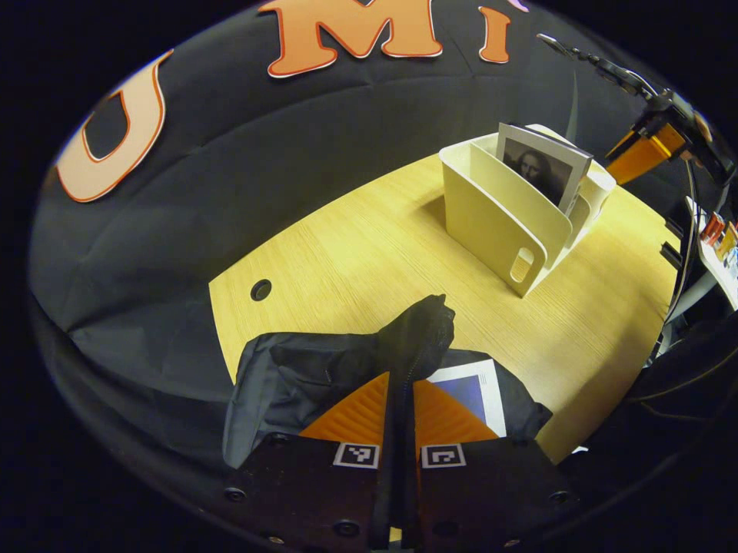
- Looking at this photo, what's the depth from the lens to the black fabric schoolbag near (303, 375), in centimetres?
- 30.8 centimetres
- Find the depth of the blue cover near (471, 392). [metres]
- 0.254 metres
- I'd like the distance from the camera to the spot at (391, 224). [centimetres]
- 53.3 centimetres
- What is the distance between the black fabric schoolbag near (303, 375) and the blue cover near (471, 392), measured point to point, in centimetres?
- 22.6 centimetres
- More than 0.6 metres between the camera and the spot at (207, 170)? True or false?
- false
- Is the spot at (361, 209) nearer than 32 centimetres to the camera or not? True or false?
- false
